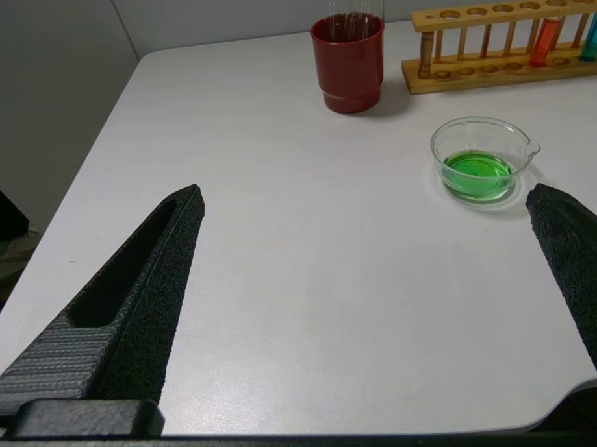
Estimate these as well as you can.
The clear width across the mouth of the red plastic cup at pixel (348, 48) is 7.1 centimeters.
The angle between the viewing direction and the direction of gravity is 44 degrees.
